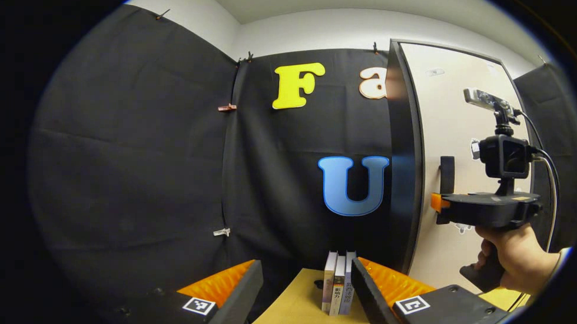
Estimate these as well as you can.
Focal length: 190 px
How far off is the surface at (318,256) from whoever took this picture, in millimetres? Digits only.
812
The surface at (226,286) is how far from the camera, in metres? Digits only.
0.093
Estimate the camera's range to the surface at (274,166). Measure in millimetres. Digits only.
898
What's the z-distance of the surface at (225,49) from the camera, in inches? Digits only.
43.6
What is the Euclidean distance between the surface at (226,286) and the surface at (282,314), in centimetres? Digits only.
63.3
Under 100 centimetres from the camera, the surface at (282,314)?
yes
